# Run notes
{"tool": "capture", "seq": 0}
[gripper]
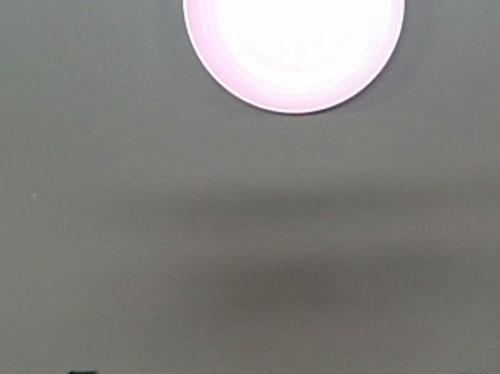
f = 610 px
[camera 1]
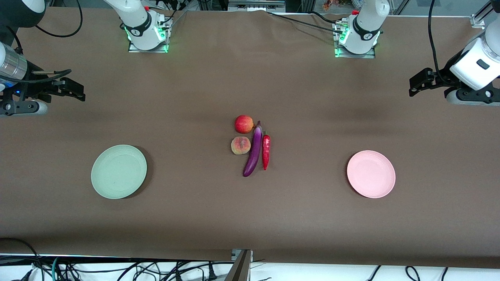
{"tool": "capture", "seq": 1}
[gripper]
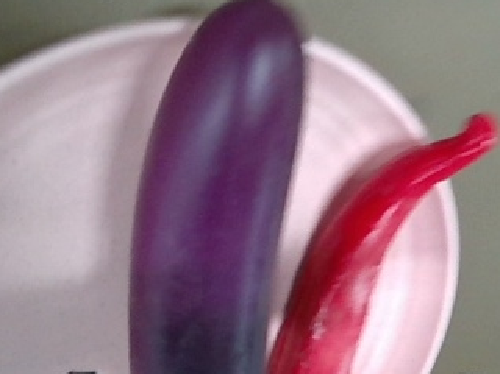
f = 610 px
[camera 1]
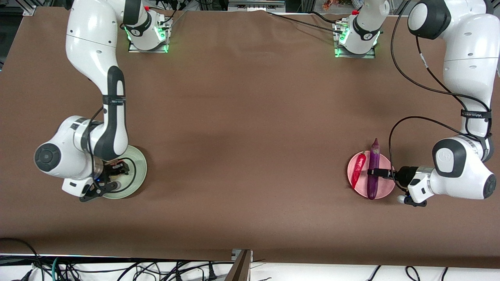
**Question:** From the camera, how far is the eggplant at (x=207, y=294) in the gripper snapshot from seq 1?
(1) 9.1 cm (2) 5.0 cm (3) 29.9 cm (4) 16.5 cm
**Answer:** 4

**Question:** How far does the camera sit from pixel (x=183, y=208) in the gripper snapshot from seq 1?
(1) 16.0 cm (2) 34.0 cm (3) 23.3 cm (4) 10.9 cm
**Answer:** 1

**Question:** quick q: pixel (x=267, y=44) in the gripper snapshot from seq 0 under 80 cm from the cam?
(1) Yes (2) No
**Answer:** 1

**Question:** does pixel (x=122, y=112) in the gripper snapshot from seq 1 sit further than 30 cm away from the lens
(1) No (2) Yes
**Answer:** 1

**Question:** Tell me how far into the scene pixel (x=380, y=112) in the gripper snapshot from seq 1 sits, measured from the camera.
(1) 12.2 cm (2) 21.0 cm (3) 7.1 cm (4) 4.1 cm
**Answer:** 2

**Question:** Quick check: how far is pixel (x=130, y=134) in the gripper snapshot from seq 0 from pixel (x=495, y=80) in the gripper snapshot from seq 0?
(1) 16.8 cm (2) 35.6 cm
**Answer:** 2

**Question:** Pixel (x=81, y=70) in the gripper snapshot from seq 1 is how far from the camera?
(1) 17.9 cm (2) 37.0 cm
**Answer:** 1

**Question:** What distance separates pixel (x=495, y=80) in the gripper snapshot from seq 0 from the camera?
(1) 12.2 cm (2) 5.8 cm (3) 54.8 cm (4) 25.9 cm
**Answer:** 3

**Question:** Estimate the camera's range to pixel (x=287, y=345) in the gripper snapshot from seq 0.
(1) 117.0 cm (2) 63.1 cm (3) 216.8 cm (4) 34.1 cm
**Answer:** 2

